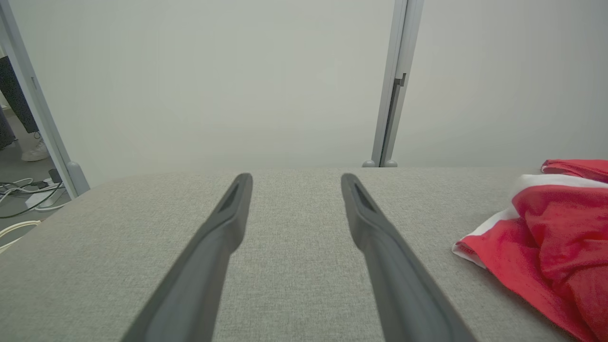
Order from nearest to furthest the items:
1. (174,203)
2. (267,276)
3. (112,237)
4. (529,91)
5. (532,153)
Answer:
(267,276), (112,237), (174,203), (529,91), (532,153)

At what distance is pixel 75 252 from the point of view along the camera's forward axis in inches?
9.62

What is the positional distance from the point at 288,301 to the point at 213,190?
0.717 feet

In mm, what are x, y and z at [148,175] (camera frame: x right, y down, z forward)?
(-299, 17, 433)

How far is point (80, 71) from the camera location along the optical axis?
578mm

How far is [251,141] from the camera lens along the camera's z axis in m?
0.69

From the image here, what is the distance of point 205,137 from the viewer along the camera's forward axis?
2.213ft

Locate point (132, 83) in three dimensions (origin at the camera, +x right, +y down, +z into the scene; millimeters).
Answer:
(-462, -222, 598)

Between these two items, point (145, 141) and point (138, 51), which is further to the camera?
point (145, 141)

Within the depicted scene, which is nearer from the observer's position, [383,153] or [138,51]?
[138,51]

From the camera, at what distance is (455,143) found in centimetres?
70.9

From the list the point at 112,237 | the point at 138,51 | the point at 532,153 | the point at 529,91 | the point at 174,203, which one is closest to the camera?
the point at 112,237

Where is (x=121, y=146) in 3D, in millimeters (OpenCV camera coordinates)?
(-556, -62, 681)

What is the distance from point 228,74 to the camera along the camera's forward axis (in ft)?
1.96

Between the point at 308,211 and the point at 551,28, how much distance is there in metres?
0.81

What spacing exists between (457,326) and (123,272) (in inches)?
11.20

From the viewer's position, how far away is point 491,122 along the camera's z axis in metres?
0.68

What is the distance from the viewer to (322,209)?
0.31m

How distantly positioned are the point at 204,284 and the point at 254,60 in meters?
0.61

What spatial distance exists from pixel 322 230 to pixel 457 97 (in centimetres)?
61.3

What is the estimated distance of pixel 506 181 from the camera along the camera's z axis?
0.38 metres

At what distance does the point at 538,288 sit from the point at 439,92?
57.6cm

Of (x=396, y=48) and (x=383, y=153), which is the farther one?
(x=383, y=153)
